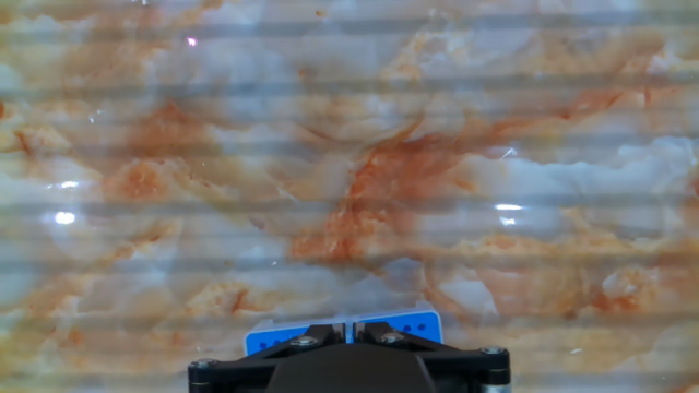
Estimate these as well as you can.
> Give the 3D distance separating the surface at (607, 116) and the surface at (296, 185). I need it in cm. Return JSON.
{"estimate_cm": 21}
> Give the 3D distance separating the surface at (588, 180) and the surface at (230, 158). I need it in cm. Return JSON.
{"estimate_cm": 24}
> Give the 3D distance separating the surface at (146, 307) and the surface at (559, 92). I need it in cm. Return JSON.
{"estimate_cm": 32}
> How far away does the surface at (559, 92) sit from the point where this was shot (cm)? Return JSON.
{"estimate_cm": 33}
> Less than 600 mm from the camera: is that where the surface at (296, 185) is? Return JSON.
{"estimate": true}
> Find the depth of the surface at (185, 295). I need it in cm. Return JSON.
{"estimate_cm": 35}
